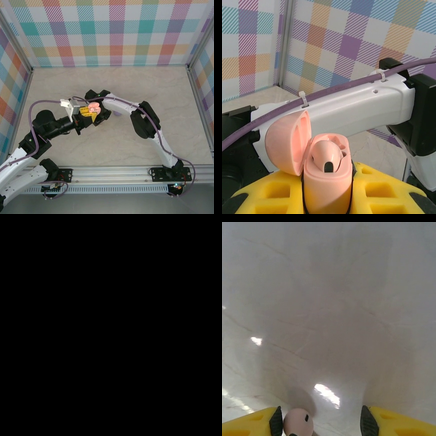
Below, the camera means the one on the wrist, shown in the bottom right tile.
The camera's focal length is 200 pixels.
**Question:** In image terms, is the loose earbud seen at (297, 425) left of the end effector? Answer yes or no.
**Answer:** Yes

